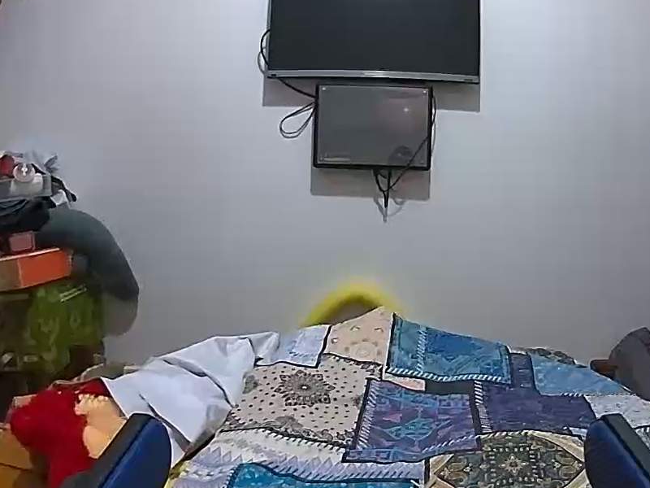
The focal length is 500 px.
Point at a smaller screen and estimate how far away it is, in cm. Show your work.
Position in the image: (372, 125)
Opposite edges: (314, 124), (429, 128)
Apparent size = √((429 - 314)² + (128 - 124)²) = 115 px
Physical size ≈ 39.6 cm
Depth = focal length · physical size / apparent size = 500 · 39.6 / 115 = 172.2 cm
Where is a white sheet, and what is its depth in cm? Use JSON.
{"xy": [207, 378], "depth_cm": 92.5}
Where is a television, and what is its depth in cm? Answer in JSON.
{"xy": [372, 23], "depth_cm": 160.4}
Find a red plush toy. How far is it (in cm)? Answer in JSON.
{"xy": [54, 437], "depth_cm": 59.2}
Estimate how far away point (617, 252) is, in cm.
184.6
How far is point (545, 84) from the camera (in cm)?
171.7
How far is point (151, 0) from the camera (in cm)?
161.2
